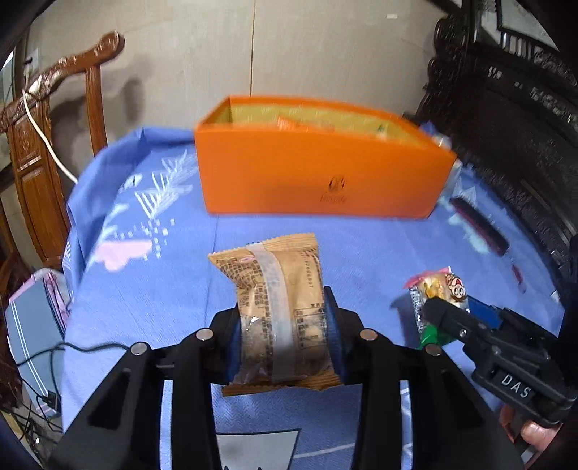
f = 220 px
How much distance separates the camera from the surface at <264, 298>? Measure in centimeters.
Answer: 10cm
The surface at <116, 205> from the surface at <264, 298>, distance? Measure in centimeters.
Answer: 33cm
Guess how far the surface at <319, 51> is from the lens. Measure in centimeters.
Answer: 38cm
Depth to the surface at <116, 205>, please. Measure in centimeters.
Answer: 28cm
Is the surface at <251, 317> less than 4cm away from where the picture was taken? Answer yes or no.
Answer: no
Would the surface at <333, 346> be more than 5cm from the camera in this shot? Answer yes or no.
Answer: yes
